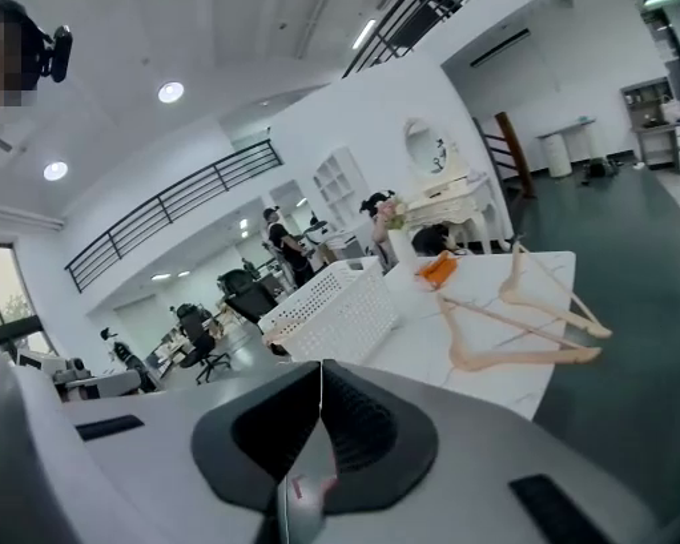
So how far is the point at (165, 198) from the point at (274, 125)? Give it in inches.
roughly 116.2 inches
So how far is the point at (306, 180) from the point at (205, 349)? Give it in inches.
roughly 148.1 inches
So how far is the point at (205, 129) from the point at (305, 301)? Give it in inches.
roughly 214.0 inches
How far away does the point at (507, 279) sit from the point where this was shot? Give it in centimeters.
roughly 46.6 centimeters
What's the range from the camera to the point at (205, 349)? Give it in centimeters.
roughly 253.1 centimeters
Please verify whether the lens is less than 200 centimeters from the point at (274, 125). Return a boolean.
false
